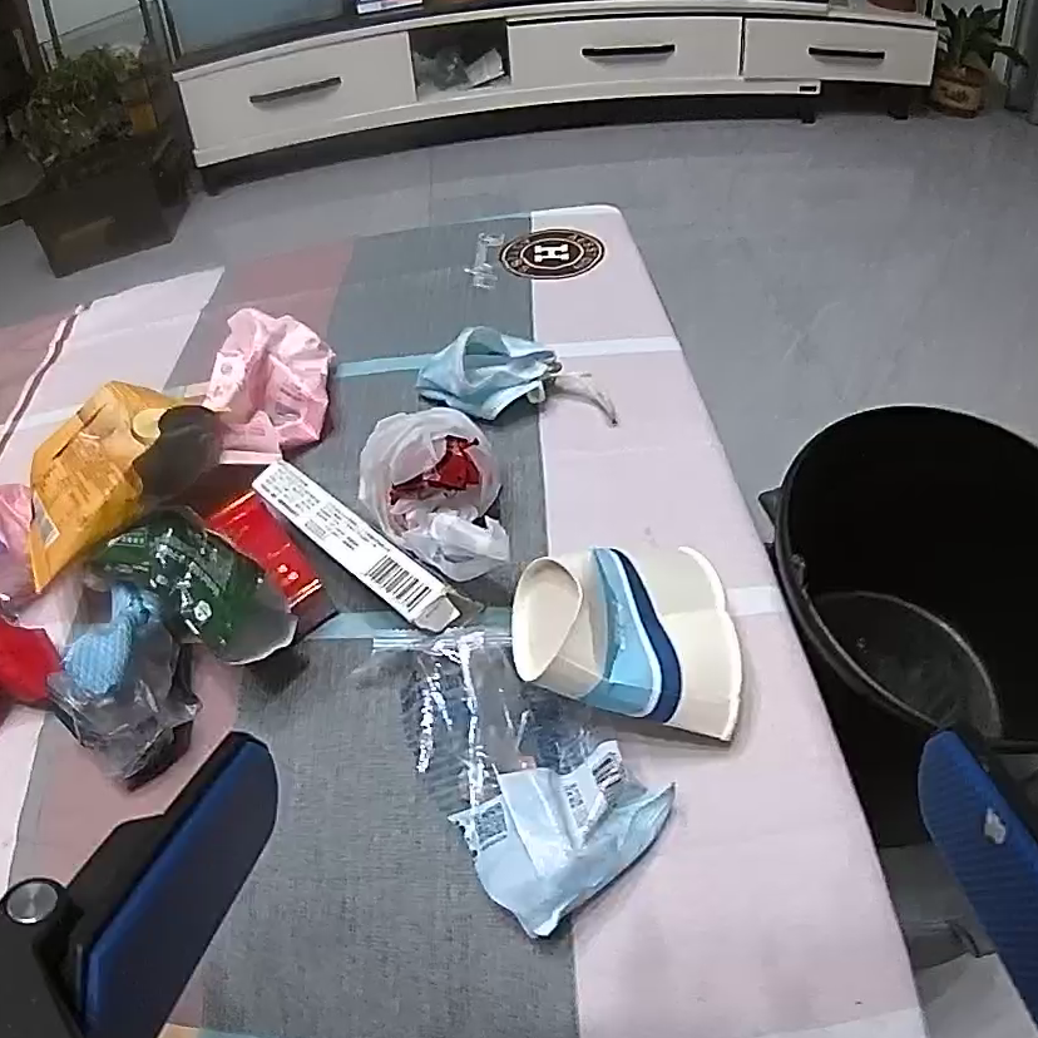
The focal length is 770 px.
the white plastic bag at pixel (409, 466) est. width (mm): 67
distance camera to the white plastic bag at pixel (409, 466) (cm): 35.5
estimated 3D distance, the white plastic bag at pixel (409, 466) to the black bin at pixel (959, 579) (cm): 37.8
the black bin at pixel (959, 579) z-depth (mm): 503
